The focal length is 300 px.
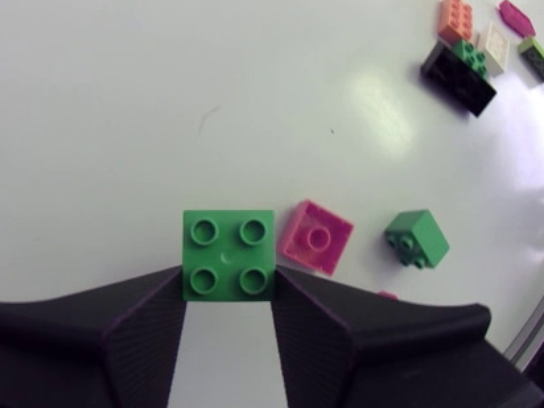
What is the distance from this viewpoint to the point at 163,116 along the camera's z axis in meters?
0.17

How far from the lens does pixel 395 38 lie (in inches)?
8.17

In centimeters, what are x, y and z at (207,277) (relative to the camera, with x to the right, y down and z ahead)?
(-2.2, 2.6, 10.0)

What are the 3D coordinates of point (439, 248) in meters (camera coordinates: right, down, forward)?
(0.104, 0.028, 0.163)

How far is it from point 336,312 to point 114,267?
14.8 cm

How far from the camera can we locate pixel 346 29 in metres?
0.20

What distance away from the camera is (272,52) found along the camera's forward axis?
0.19 metres

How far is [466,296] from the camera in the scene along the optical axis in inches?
7.93

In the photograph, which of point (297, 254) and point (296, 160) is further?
point (296, 160)

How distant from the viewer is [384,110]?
0.20m

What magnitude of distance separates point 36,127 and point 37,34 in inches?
3.46

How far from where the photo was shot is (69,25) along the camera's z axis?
16.2 centimetres

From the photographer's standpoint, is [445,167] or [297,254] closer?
[297,254]

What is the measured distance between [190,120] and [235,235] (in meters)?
0.10

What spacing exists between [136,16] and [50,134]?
0.11 meters

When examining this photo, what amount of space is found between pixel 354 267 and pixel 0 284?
0.24m

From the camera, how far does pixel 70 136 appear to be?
159mm

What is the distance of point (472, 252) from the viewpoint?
0.671 feet

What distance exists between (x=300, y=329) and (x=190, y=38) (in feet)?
0.62

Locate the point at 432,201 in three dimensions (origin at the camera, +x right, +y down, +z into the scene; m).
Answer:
(0.119, -0.001, 0.199)
